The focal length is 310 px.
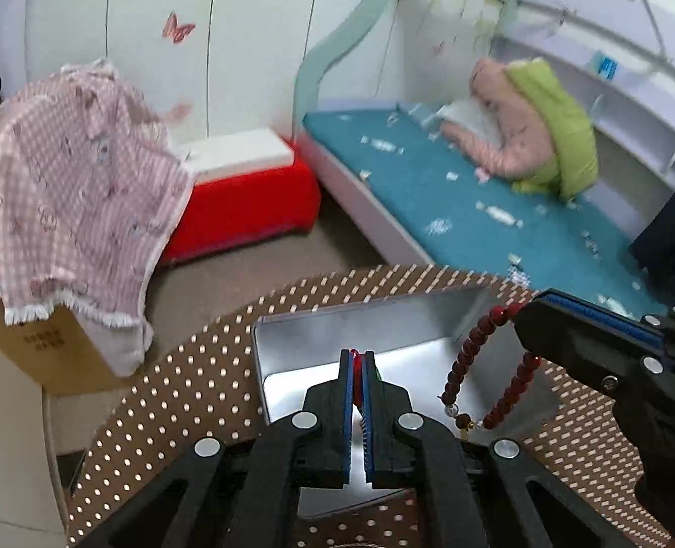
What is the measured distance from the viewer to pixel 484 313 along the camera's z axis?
0.184 m

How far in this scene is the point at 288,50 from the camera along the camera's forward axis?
3.310ft

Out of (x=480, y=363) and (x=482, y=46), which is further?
(x=482, y=46)

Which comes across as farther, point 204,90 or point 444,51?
point 444,51

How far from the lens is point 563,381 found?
206mm

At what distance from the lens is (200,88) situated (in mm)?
968

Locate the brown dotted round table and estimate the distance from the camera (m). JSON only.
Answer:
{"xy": [179, 411], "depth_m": 0.167}

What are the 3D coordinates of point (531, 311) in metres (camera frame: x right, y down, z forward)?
(0.063, 0.012, 0.086)

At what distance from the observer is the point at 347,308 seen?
0.509ft

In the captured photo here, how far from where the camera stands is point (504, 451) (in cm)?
6.0

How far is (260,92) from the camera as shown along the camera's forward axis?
3.622 ft

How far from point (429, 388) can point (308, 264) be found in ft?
3.507

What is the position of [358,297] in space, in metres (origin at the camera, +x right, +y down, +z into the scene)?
(0.017, 0.019, 0.247)

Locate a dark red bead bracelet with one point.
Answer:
(482,371)

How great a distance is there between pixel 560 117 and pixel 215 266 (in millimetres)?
1502

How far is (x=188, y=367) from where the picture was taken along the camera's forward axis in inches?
7.41

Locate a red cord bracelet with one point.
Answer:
(355, 355)

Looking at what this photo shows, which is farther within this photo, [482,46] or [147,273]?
[482,46]

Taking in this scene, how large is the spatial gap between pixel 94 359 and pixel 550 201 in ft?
5.609

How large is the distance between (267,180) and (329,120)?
422mm

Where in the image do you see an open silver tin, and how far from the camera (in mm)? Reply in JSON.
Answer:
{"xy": [305, 345], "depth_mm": 170}
